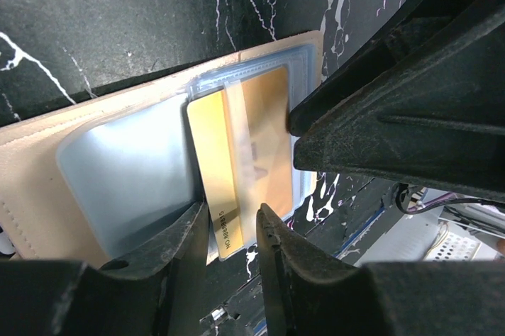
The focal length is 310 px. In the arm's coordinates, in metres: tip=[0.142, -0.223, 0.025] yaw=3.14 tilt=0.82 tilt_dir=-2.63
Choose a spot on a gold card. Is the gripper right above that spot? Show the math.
Gold card: at (253, 152)
Going straight down, the gripper lands at: (226, 202)
Gap right in the picture: about 0.019 m
Gap up in the picture: about 0.021 m
Picture right, in the arm's axes = (cos(yaw), sin(yaw)) = (cos(3.14), sin(3.14)) = (-1.000, 0.002)
Picture up, in the arm's axes = (-sin(yaw), cos(yaw)) = (-0.002, -1.000)
Move = gap right * picture right + gap up * picture up = 0.019 * (-1.000, 0.002) + 0.021 * (-0.002, -1.000) = (-0.019, -0.021) m
New position = tip + move = (0.142, -0.223) + (-0.019, -0.021) = (0.123, -0.244) m
Length of the move = sqrt((-0.019)^2 + (-0.021)^2) = 0.028 m
Lined up (within 0.02 m)? 0.028 >= 0.02, so no
